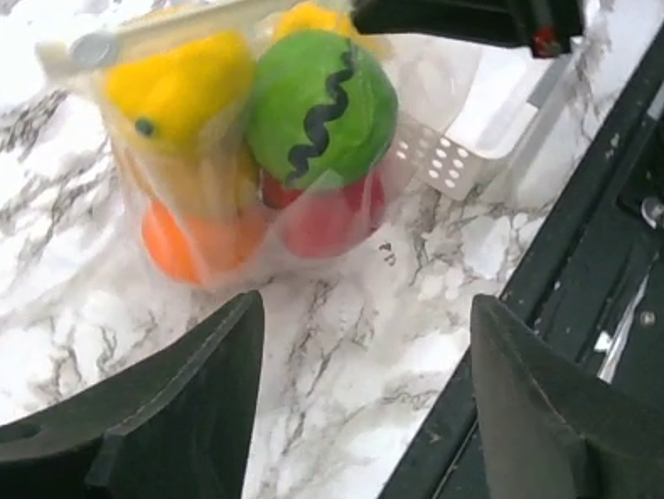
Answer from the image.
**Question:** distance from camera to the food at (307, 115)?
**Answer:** 306 mm

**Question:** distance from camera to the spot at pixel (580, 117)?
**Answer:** 579 mm

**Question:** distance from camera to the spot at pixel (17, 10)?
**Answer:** 582 mm

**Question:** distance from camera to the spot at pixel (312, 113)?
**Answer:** 306 mm

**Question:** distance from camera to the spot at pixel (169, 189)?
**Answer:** 290 mm

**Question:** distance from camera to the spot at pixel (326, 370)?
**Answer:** 469 mm

